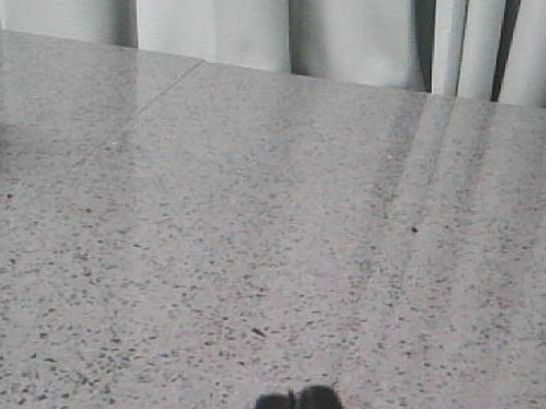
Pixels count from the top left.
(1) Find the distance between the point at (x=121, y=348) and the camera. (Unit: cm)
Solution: 25.4cm
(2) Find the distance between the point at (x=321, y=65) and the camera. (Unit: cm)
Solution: 62.7cm
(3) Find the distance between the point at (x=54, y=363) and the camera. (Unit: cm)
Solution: 24.4cm
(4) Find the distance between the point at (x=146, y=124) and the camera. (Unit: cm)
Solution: 46.1cm
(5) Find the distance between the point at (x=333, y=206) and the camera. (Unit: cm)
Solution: 37.4cm
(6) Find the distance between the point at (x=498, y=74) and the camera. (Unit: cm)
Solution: 59.1cm
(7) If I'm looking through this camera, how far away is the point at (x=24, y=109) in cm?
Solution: 46.6cm
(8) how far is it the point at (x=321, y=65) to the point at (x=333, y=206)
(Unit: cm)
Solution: 28.0cm
